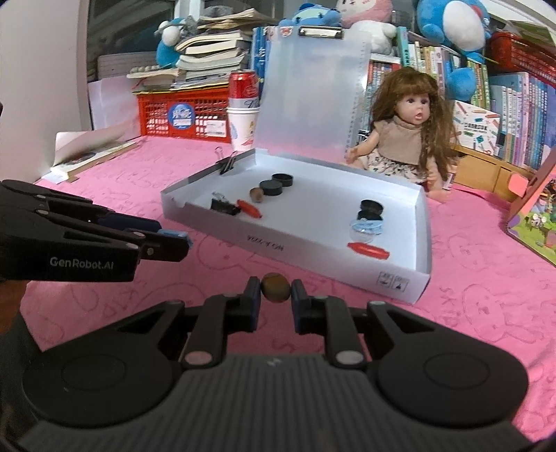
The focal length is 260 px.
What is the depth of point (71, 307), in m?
0.174
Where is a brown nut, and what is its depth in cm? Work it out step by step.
Position in the image: (275, 287)
Endpoints: (275, 273), (275, 303)
Span in pixels = 303 - 273 = 30 px
Physical span ≈ 1.4 cm
Depth = focal length * physical span / span in pixels = 260 * 1.4 / 30 = 12.1 cm
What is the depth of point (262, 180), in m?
0.411
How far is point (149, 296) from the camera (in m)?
0.201
